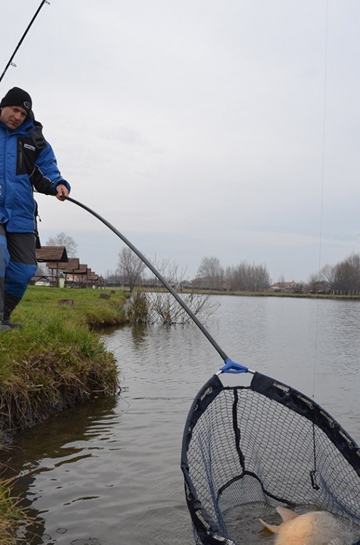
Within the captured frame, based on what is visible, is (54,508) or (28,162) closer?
(54,508)

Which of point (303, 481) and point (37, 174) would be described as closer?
point (303, 481)

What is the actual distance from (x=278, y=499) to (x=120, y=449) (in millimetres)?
1941

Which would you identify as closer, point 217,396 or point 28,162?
point 217,396

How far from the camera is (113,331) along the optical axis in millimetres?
20773

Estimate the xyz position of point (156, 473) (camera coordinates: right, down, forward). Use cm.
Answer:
(-23, 192, 514)

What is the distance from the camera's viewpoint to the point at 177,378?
10.7 meters

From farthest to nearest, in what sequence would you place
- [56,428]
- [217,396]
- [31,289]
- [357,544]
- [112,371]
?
1. [31,289]
2. [112,371]
3. [56,428]
4. [217,396]
5. [357,544]

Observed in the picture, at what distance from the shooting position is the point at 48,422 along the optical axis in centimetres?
635

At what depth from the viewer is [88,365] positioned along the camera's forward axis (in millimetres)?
7522

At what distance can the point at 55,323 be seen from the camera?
8.02 metres

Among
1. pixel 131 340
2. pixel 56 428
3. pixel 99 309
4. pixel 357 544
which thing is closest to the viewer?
pixel 357 544

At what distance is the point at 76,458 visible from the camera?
5.38m

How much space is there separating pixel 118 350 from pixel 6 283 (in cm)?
791

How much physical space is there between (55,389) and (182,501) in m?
2.68

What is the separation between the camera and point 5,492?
10.9ft

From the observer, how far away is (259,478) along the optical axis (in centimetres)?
472

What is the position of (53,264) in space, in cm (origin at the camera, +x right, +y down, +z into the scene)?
(-981, -57, 4305)

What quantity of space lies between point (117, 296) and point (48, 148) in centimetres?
3347

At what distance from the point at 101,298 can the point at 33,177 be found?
2476cm

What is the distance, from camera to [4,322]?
23.0ft

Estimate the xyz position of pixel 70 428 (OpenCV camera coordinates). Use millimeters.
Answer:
(-1263, 1802, 6279)

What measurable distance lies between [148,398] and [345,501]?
15.1 ft
